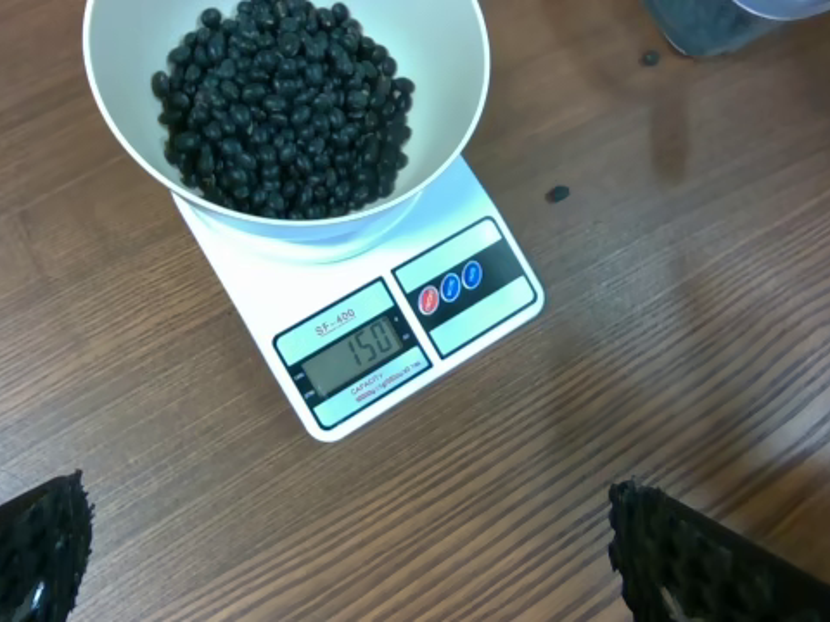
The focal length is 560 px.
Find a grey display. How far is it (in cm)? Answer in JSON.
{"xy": [370, 346], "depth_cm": 29.5}
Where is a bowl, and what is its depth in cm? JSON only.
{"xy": [433, 33], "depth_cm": 27.5}
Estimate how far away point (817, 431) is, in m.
0.339
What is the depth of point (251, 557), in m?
0.284
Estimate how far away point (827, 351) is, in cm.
35.2
